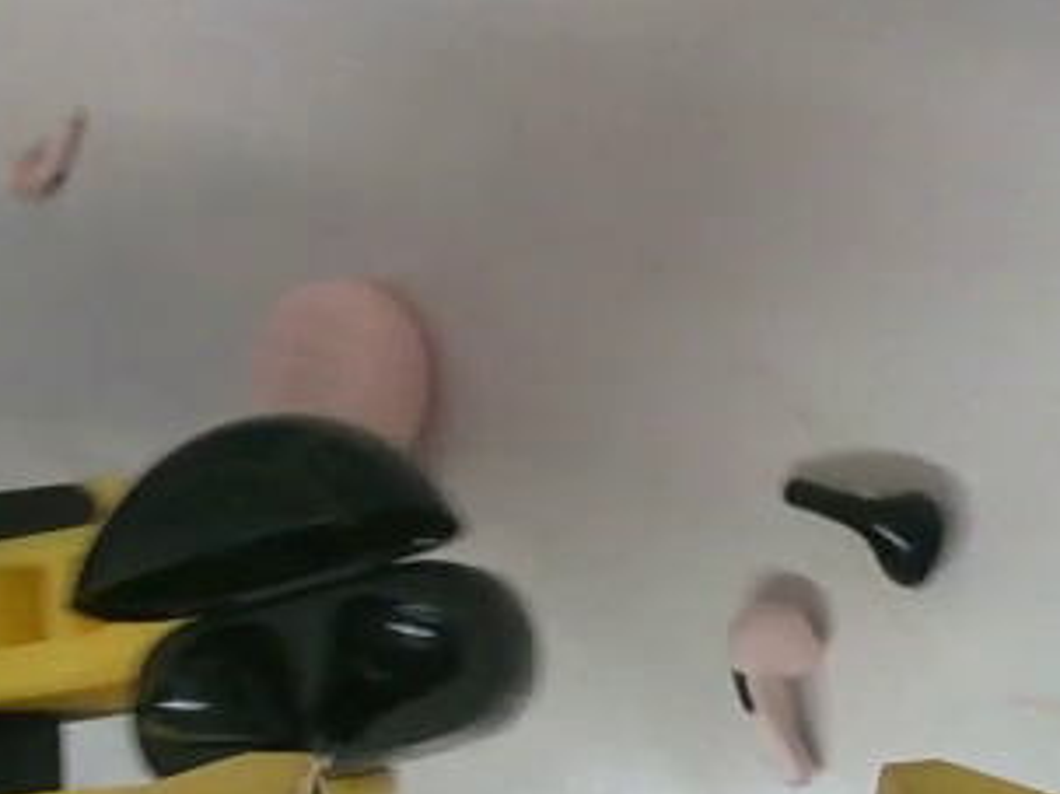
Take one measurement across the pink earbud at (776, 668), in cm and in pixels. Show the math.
True size ≈ 3.0 cm
Endpoints: (776, 599), (776, 764)
Size in pixels = 764 - 599 = 165 px
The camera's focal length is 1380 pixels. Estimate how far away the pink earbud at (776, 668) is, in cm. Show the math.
Depth = focal length * true size / size in pixels = 1380 * 3.0 / 165 = 25.1 cm
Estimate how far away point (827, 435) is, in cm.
25.5
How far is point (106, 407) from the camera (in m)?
0.389
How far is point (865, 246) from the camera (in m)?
0.253
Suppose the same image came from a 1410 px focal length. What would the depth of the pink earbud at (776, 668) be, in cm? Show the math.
Depth = focal length * true size / size in pixels = 1410 * 3.0 / 165 = 25.6 cm
